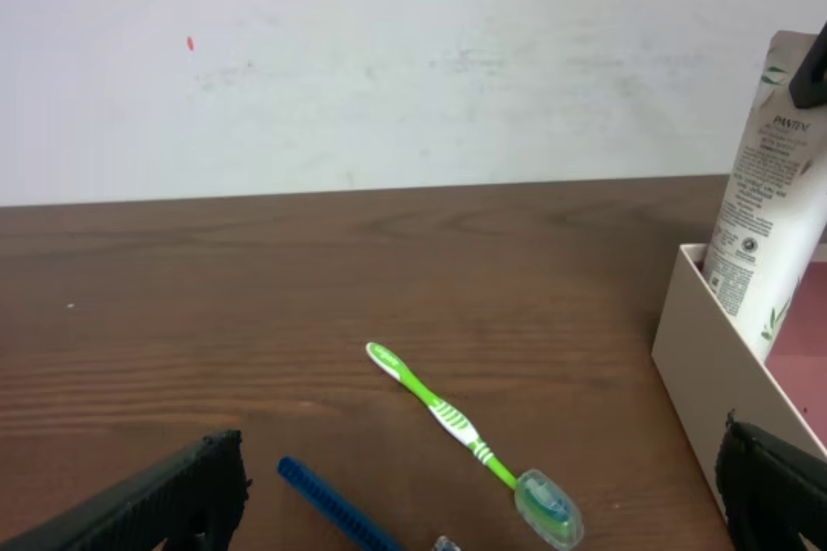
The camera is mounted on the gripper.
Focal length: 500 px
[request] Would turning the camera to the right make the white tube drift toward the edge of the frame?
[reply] no
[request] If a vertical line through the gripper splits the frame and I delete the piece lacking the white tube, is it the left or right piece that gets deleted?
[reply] left
